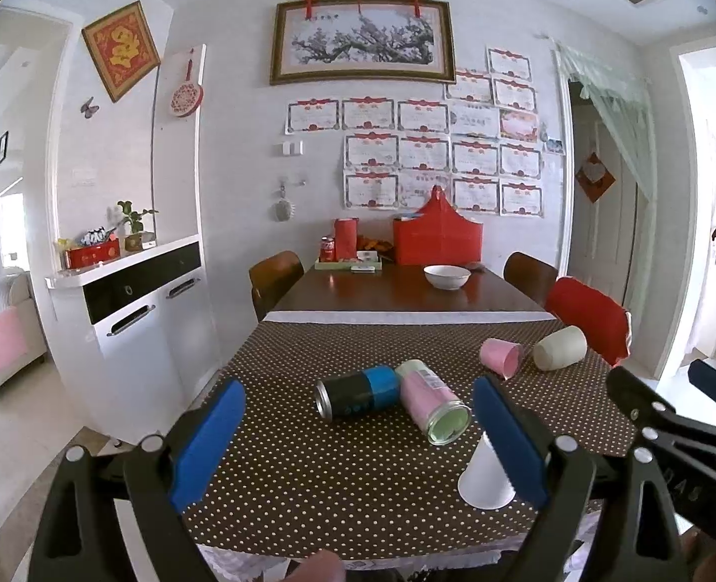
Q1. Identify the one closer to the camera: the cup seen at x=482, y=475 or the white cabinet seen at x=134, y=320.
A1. cup

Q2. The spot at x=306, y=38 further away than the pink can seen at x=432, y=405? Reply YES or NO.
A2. YES.

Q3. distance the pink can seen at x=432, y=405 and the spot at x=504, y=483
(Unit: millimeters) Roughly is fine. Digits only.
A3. 144

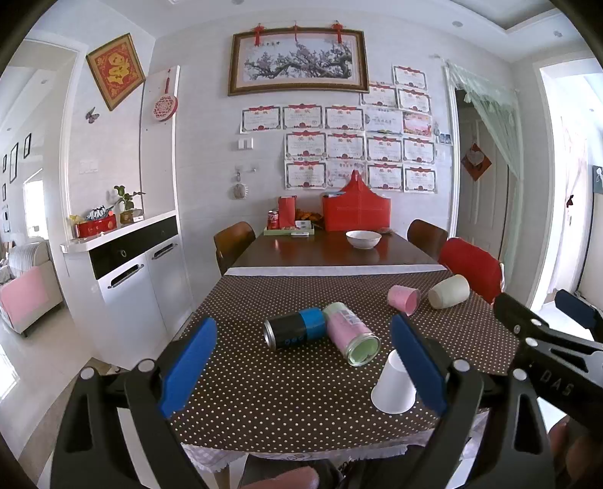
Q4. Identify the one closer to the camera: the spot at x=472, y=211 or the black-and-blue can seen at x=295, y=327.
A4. black-and-blue can seen at x=295, y=327

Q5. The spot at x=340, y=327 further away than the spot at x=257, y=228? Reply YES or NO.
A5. NO.

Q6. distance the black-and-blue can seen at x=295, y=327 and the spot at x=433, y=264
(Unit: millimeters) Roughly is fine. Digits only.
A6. 679

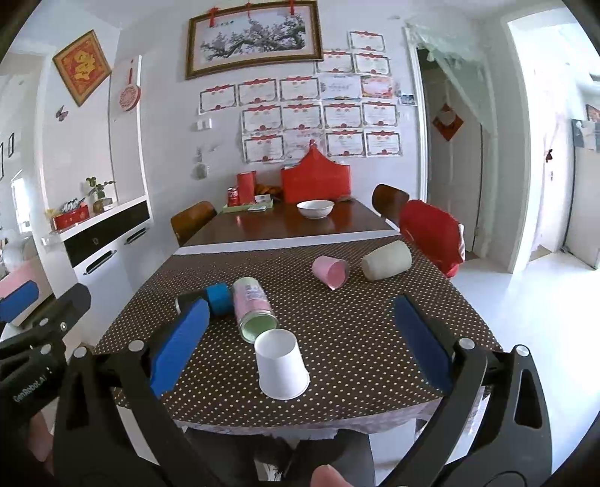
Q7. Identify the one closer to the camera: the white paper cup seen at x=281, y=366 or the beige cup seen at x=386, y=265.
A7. white paper cup

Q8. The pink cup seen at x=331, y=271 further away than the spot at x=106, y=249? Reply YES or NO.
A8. NO.

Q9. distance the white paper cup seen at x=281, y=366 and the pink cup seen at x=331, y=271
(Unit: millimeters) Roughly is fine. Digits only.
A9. 288

